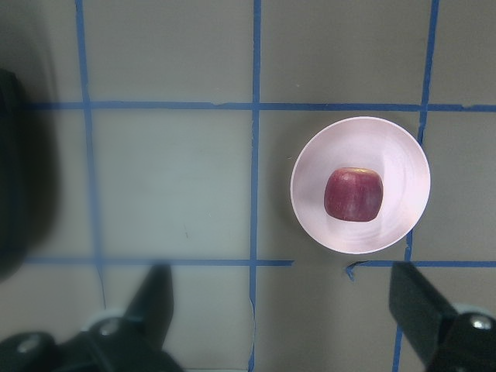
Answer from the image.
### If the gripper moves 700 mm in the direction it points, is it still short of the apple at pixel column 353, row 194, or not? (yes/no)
No

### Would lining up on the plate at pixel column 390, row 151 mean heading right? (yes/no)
Yes

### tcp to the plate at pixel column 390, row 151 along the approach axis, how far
364 mm

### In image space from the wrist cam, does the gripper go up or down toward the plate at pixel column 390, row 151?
Up

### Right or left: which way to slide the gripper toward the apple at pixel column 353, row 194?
Right

